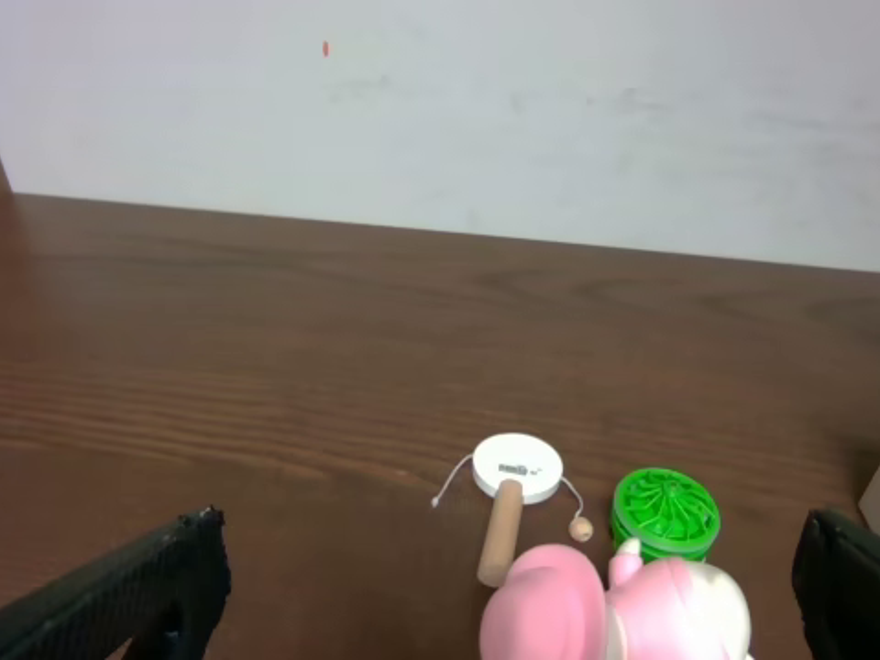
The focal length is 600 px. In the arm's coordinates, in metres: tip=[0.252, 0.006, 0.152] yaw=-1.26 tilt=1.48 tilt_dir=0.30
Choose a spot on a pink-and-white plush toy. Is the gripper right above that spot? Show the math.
Pink-and-white plush toy: pixel (671, 615)
Going straight down, the gripper lands: below the image
Error right in the image ≈ 0.075 m
Error up in the image ≈ 0.070 m
Image right, in the arm's axes = (cos(yaw), sin(yaw)) = (cos(-1.26), sin(-1.26)) = (0.306, -0.952)
Image up, in the arm's axes = (-sin(yaw), cos(yaw)) = (0.952, 0.306)
Move = error right · image right + error up · image up = 0.075 · (0.306, -0.952) + 0.070 · (0.952, 0.306) = (0.090, -0.050) m
New position = tip + move = (0.252, 0.006) + (0.090, -0.050) = (0.342, -0.044) m
Length of the move = √(0.090² + (-0.050)²) = 0.103 m
Lined up (within 0.02 m)? 0.103 ≥ 0.02, so no
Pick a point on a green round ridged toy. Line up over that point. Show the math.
Green round ridged toy: pixel (664, 505)
Going straight down, the gripper lands: below the image
Error right in the image ≈ 0.093 m
Error up in the image ≈ 0.141 m
Image right, in the arm's axes = (cos(yaw), sin(yaw)) = (cos(-1.26), sin(-1.26)) = (0.306, -0.952)
Image up, in the arm's axes = (-sin(yaw), cos(yaw)) = (0.952, 0.306)
Move = error right · image right + error up · image up = 0.093 · (0.306, -0.952) + 0.141 · (0.952, 0.306) = (0.163, -0.045) m
New position = tip + move = (0.252, 0.006) + (0.163, -0.045) = (0.415, -0.039) m
Length of the move = √(0.163² + (-0.045)²) = 0.169 m
Lined up already (within 0.02 m)? 0.169 ≥ 0.02, so no
